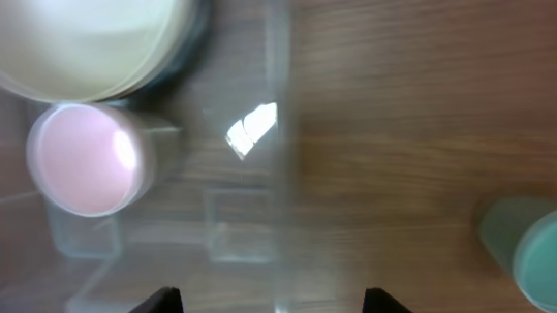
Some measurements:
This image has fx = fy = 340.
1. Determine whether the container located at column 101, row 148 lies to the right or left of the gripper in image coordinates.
left
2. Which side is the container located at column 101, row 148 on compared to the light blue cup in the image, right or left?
left
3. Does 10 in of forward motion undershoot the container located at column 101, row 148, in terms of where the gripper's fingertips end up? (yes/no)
no
